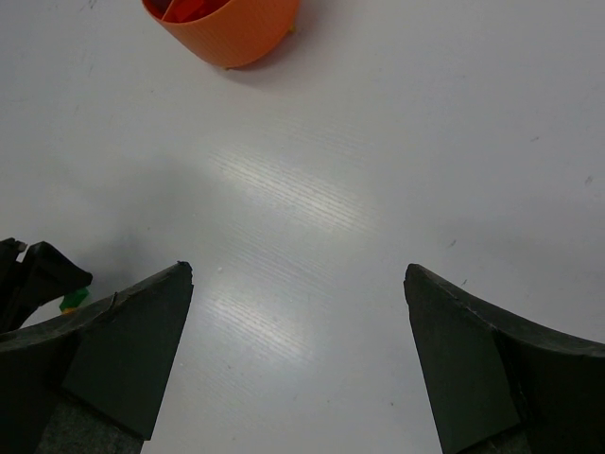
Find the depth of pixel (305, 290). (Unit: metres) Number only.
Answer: 0.364
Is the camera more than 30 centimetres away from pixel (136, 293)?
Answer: no
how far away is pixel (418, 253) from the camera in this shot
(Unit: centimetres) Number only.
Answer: 33.8
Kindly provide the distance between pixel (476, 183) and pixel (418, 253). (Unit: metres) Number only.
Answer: 0.081
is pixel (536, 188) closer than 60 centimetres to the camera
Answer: yes
